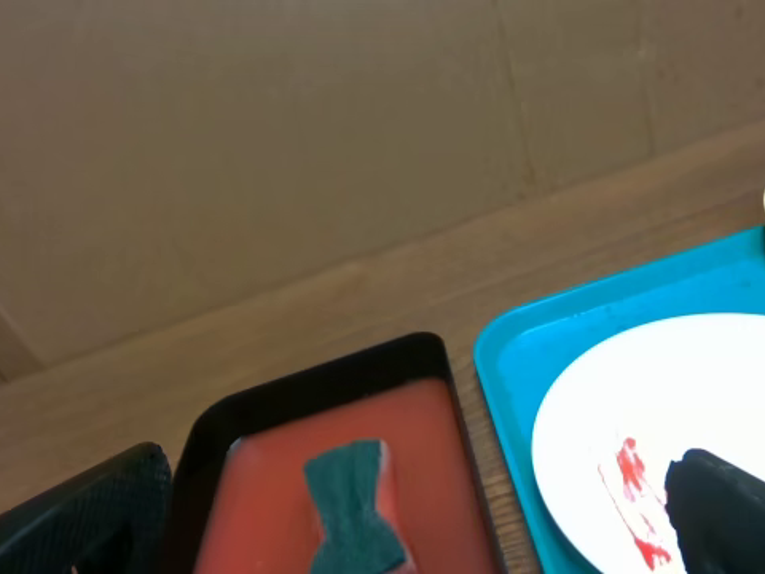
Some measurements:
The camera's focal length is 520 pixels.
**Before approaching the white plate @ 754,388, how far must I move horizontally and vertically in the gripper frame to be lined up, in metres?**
0.183 m right, 0.100 m down.

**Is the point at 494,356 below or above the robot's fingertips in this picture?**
Above.

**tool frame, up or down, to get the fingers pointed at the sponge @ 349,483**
Down.

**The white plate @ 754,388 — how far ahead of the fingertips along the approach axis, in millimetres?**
158 mm.

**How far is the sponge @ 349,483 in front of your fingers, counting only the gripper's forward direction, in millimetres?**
141 mm.

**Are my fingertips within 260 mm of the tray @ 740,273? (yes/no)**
No.

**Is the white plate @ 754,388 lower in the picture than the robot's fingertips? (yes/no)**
No.

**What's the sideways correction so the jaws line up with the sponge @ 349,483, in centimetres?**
4.0 cm left.

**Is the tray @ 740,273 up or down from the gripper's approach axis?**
Down.

